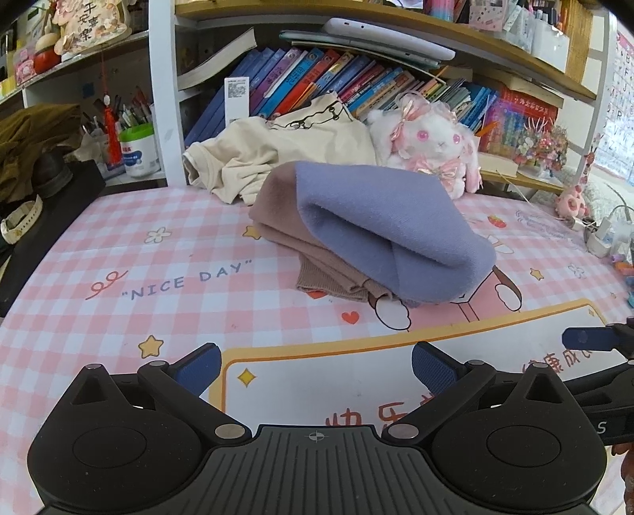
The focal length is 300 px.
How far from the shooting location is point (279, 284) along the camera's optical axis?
301 mm

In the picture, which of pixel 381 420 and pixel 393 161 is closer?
pixel 381 420

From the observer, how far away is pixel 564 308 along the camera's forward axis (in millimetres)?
292

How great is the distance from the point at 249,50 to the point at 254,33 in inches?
1.45

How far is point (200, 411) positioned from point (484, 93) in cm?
70.3

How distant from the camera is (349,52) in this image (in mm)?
424

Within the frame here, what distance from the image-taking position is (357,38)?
1.193 ft

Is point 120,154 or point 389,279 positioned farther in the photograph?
point 120,154

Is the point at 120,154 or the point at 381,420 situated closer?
the point at 381,420

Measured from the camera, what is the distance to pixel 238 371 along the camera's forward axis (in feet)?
0.732

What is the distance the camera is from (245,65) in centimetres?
42.6

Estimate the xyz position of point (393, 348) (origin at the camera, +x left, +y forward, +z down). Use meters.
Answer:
(-0.065, 0.248, 0.066)

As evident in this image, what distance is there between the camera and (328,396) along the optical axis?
0.212 m

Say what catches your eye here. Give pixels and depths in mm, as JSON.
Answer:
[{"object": "pink checked table mat", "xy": [159, 277], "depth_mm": 298}, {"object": "crumpled cream garment", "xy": [277, 155], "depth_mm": 420}, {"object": "pen cup", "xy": [135, 147], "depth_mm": 458}, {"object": "bookshelf", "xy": [357, 79], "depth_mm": 456}]

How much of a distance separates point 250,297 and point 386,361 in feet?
0.466

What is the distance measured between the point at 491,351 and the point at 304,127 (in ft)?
1.449

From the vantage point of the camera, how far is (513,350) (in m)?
0.246

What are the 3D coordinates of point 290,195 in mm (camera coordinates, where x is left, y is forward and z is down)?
(27, 284, -77)
